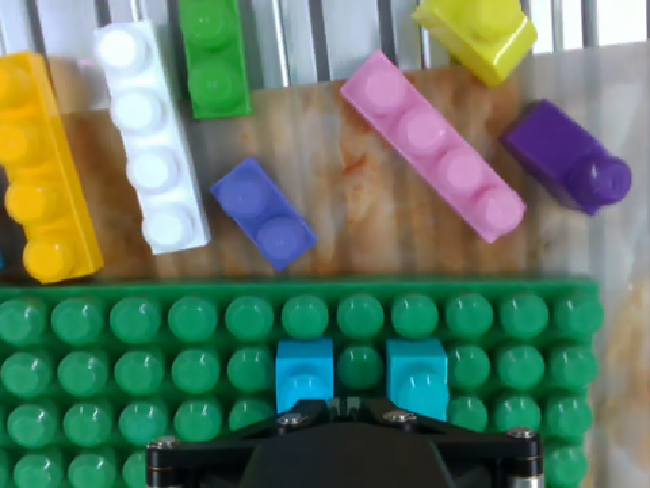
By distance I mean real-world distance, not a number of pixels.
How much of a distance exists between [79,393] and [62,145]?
14.2 cm

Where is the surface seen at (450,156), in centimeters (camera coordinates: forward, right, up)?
(33.7, 7.0, 4.8)

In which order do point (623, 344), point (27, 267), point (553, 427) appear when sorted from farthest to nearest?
1. point (623, 344)
2. point (553, 427)
3. point (27, 267)

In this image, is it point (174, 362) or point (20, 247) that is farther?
point (20, 247)

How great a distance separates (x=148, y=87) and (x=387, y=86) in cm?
12.9

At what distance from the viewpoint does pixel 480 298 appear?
34.9 cm

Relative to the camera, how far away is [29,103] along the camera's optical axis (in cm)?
34.4

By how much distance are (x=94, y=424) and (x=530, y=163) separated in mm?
297

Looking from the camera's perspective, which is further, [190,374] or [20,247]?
[20,247]

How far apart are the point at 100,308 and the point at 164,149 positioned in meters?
0.097

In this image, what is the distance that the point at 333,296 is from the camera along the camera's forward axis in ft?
1.187

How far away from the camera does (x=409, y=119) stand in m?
0.331

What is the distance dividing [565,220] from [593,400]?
12.6cm

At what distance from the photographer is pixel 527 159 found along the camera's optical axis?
35.3 centimetres

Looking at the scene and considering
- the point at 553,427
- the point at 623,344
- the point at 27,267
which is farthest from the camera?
the point at 623,344

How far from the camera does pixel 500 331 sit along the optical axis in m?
0.364

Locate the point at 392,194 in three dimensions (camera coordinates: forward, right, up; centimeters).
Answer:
(37.8, 4.2, 3.1)

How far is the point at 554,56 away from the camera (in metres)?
0.366

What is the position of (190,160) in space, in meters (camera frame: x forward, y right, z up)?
(0.364, -0.079, 0.049)

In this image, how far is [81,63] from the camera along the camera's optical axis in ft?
1.187

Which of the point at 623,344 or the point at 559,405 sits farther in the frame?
the point at 623,344

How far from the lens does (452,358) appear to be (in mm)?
357
